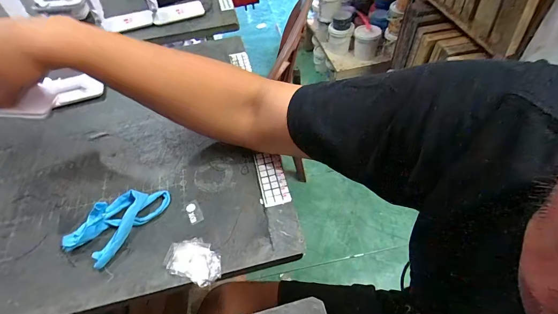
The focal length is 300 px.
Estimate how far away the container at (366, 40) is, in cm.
152.8
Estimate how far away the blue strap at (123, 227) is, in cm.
34.2
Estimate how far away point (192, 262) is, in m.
0.315
